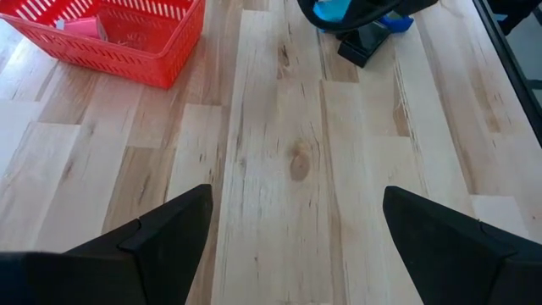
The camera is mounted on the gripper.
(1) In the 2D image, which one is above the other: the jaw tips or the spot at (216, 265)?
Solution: the jaw tips
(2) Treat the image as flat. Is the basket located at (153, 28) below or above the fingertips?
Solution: above
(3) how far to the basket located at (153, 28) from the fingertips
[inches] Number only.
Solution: 11.3
